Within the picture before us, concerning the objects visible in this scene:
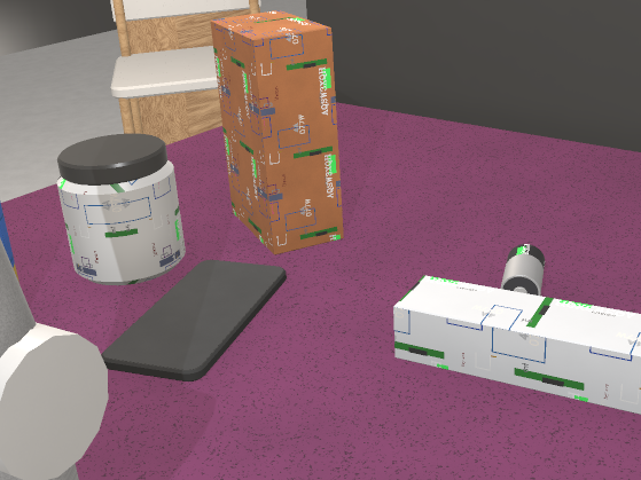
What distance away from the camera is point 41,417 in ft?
1.035

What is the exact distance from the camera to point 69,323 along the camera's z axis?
0.610 metres

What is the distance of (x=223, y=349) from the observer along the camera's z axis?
1.822 ft

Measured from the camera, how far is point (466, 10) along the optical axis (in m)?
0.965

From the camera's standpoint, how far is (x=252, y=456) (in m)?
0.461

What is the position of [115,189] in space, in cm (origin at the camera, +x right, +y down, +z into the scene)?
(-14.8, -3.6, 62.6)

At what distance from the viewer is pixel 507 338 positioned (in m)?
0.496

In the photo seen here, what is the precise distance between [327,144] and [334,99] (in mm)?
36

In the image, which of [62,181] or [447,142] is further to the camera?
[447,142]

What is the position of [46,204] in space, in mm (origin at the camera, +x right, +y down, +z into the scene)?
(-263, -34, 834)

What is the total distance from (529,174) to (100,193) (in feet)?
1.325

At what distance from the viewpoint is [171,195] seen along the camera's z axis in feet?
2.163

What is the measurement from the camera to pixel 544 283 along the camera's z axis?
0.620 meters

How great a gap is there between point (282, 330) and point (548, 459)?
0.668 ft

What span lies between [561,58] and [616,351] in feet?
1.689

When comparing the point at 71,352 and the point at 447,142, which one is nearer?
the point at 71,352

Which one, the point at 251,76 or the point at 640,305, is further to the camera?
the point at 251,76
